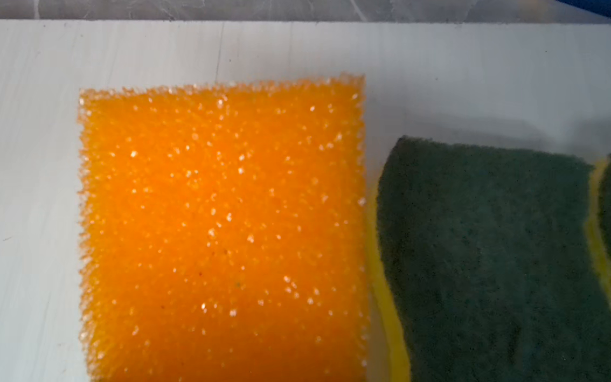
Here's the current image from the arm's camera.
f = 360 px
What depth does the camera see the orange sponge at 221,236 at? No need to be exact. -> 82 millimeters
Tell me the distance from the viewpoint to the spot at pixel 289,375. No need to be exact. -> 81 millimeters
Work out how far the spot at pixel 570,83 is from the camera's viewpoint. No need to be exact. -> 191 millimeters
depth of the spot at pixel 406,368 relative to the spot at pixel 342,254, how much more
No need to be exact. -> 39 millimeters
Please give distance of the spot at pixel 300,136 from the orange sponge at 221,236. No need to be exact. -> 28 millimeters
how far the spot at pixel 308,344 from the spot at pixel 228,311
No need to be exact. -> 19 millimeters
